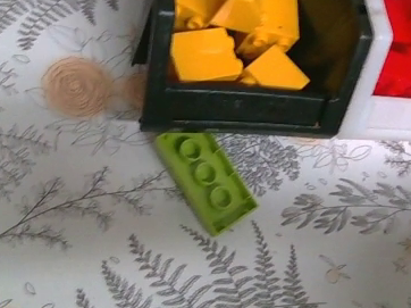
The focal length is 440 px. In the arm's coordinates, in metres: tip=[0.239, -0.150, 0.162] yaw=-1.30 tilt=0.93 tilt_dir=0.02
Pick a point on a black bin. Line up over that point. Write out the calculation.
Black bin: at (238, 115)
Going straight down, the gripper lands at: (110, 306)
Error right in the picture ≈ 0.059 m
Error up in the picture ≈ 0.097 m
Picture right, in the arm's axes = (cos(yaw), sin(yaw)) = (cos(-1.30), sin(-1.30)) = (0.267, -0.964)
Picture up, in the arm's axes = (-sin(yaw), cos(yaw)) = (0.964, 0.267)
Move = error right × picture right + error up × picture up = 0.059 × (0.267, -0.964) + 0.097 × (0.964, 0.267) = (0.109, -0.031) m
Target = tip + move = (0.239, -0.150) + (0.109, -0.031) = (0.348, -0.181) m
Distance to move = √(0.109² + (-0.031)²) = 0.113 m
Already lined up (within 0.02 m)? 0.113 ≥ 0.02, so no
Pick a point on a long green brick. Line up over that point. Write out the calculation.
Long green brick: at (206, 181)
Going straight down, the gripper lands at: (110, 306)
Error right in the picture ≈ 0.049 m
Error up in the picture ≈ 0.066 m
Picture right, in the arm's axes = (cos(yaw), sin(yaw)) = (cos(-1.30), sin(-1.30)) = (0.267, -0.964)
Picture up, in the arm's axes = (-sin(yaw), cos(yaw)) = (0.964, 0.267)
Move = error right × picture right + error up × picture up = 0.049 × (0.267, -0.964) + 0.066 × (0.964, 0.267) = (0.077, -0.030) m
Target = tip + move = (0.239, -0.150) + (0.077, -0.030) = (0.316, -0.180) m
Distance to move = √(0.077² + (-0.030)²) = 0.083 m
Already lined up (within 0.02 m)? 0.083 ≥ 0.02, so no
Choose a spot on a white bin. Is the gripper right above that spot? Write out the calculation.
White bin: at (409, 117)
Going straight down, the gripper lands at: (110, 306)
Error right in the picture ≈ 0.172 m
Error up in the picture ≈ 0.108 m
Picture right, in the arm's axes = (cos(yaw), sin(yaw)) = (cos(-1.30), sin(-1.30)) = (0.267, -0.964)
Picture up, in the arm's axes = (-sin(yaw), cos(yaw)) = (0.964, 0.267)
Move = error right × picture right + error up × picture up = 0.172 × (0.267, -0.964) + 0.108 × (0.964, 0.267) = (0.150, -0.137) m
Target = tip + move = (0.239, -0.150) + (0.150, -0.137) = (0.389, -0.287) m
Distance to move = √(0.150² + (-0.137)²) = 0.203 m
Lined up (within 0.02 m)? 0.203 ≥ 0.02, so no
